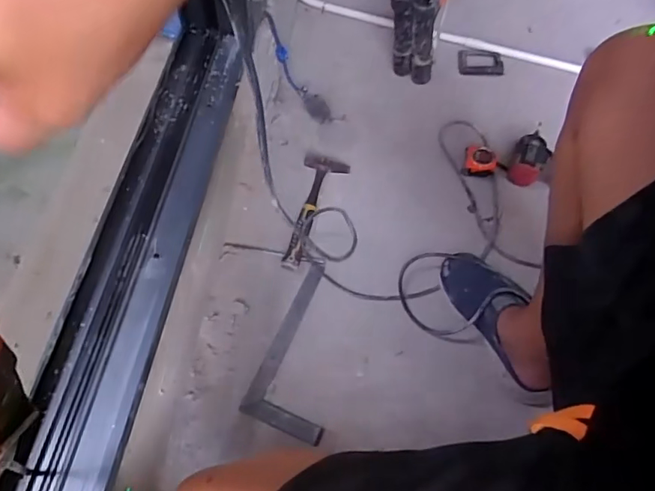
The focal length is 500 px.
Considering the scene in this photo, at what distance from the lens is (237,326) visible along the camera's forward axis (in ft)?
2.855

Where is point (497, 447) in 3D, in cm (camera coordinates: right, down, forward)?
(17.6, 20.8, 51.7)

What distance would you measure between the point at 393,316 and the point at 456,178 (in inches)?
12.75

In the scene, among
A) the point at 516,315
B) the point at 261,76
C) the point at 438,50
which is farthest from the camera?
the point at 438,50

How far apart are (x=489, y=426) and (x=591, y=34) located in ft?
3.199

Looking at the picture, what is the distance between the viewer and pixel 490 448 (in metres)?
0.516

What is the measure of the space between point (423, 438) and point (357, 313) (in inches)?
9.05

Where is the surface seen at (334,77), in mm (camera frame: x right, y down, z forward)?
(16, -368, 1099)

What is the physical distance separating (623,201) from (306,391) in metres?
0.542

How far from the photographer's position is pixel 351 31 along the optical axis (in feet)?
3.927

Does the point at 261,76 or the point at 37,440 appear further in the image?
the point at 261,76

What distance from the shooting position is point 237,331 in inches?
34.14

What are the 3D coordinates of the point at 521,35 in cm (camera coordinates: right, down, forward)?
(46.3, -50.1, 119.7)

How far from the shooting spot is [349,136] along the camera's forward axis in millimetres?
1040

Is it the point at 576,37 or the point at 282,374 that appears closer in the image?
the point at 282,374

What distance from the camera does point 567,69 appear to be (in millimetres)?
1094

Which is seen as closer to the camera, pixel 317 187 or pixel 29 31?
pixel 29 31

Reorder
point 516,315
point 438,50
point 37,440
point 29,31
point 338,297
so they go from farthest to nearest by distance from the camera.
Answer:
1. point 438,50
2. point 338,297
3. point 516,315
4. point 37,440
5. point 29,31

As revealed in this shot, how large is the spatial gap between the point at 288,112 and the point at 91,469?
2.459 feet

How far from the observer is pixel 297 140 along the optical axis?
1.025m

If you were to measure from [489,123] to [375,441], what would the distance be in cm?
68.1

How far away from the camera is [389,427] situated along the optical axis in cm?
79.8

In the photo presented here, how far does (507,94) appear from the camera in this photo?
108.7 cm
